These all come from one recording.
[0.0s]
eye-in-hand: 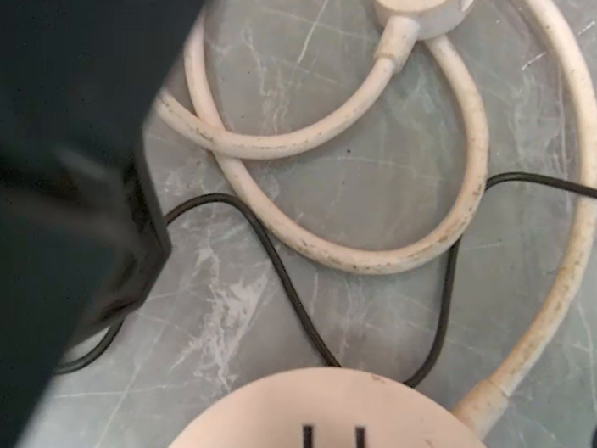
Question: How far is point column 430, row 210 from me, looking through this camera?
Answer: 20.3 cm.

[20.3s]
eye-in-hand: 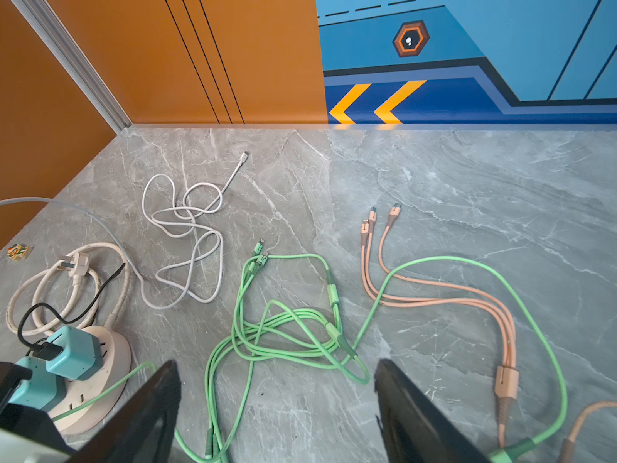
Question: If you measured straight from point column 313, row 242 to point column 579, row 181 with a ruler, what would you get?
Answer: 31.6 cm.

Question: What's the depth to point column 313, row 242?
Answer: 35.1 cm.

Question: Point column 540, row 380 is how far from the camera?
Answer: 24.4 cm.

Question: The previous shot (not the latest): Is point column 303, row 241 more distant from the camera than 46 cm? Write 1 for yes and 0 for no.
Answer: 0

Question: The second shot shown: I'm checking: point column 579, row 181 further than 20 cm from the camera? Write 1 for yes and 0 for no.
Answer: 1

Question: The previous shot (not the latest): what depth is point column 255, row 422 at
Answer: 12.7 cm.

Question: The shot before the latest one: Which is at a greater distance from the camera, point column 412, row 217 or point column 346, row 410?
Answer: Point column 412, row 217.

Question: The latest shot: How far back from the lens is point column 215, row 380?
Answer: 27.2 cm.

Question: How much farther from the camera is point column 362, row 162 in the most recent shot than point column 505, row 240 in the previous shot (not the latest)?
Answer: 21.8 cm.

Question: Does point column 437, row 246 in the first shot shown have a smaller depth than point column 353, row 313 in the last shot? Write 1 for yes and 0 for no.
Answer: 1

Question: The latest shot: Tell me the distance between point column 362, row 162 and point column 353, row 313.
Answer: 23.0 cm.

